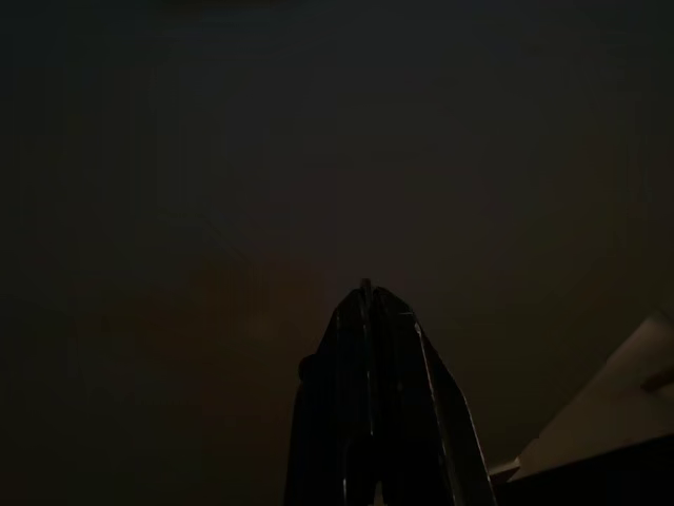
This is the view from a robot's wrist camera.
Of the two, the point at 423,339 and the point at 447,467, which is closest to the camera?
The point at 447,467.

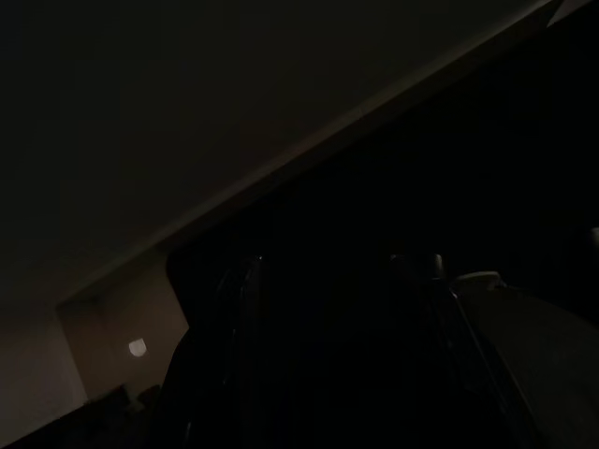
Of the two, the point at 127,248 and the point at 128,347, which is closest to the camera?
The point at 127,248.

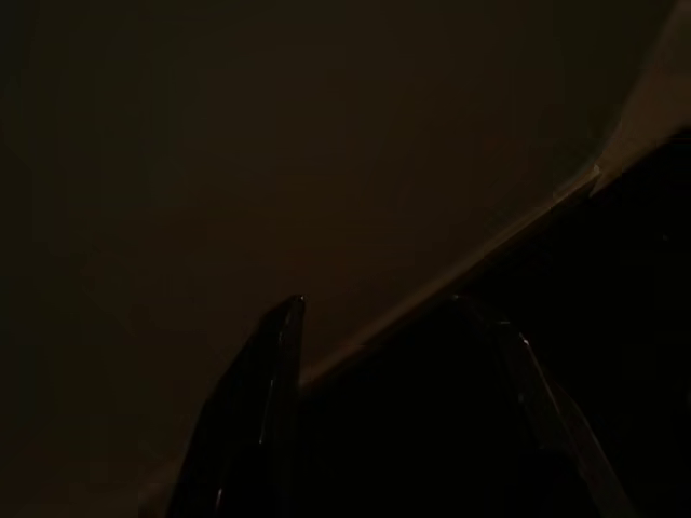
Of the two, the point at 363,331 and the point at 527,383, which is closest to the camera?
The point at 527,383.

